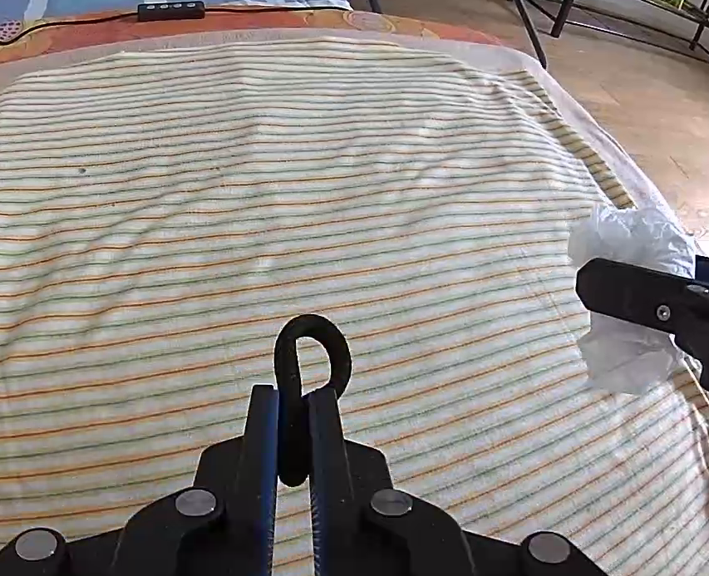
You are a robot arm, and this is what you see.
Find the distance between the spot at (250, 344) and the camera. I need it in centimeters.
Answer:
22 cm
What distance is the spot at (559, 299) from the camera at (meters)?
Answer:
0.28 m
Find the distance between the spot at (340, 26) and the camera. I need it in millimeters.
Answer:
484 mm
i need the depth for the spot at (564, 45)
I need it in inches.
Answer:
58 in
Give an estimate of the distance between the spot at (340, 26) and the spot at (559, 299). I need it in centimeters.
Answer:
37 cm
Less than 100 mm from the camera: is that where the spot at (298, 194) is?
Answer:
No
